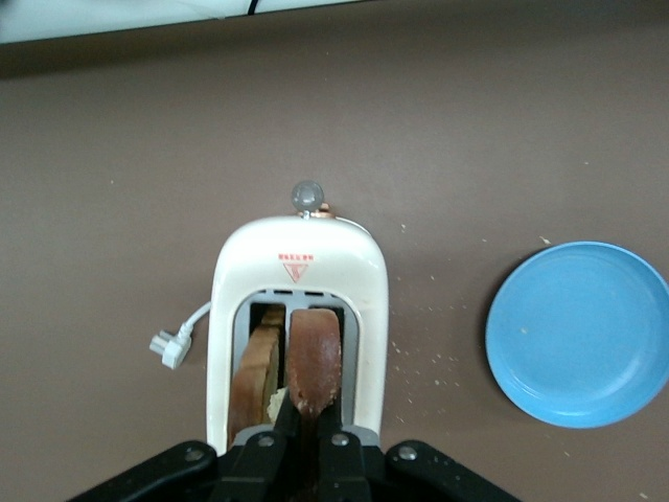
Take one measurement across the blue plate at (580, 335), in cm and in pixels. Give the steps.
Real size ≈ 19.8 cm
Edge pixels: (577, 242), (577, 428)
Apparent size = 428 - 242 = 186 px
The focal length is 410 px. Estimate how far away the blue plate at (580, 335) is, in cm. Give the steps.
Distance from the camera = focal length · real size / apparent size = 410 · 19.8 / 186 = 43.6 cm
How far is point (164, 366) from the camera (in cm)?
45.1
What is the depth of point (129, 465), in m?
0.46
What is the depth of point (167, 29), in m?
0.42
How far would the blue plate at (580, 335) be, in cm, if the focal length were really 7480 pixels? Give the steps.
Distance from the camera = focal length · real size / apparent size = 7480 · 19.8 / 186 = 796.3 cm
